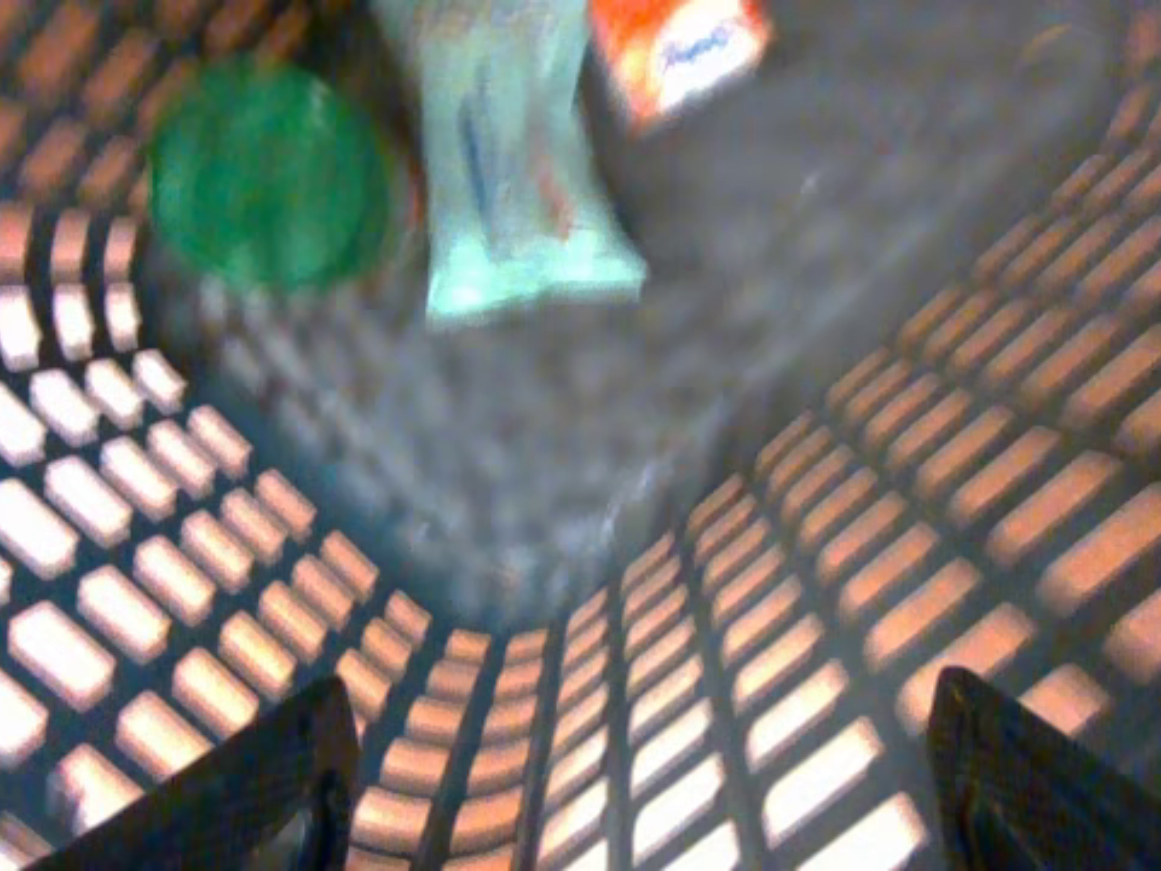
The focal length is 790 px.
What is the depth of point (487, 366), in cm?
33.0
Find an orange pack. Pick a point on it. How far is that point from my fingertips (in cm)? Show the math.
Where the fingertips would meet: pixel (641, 715), depth ≈ 9.5 cm
Orange pack: pixel (680, 47), depth ≈ 28.8 cm
Ahead = object depth - fingertip depth = 28.8 - 9.5 = 19.3 cm
Right of the fingertips ≈ 1.3 cm
Down from the fingertips ≈ -17.7 cm
Straight-line distance = √(ahead² + right² + down²) = √(19.3² + 1.3² + (-17.7)²) = 26.2 cm
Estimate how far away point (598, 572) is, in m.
0.349
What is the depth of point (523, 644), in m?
0.347
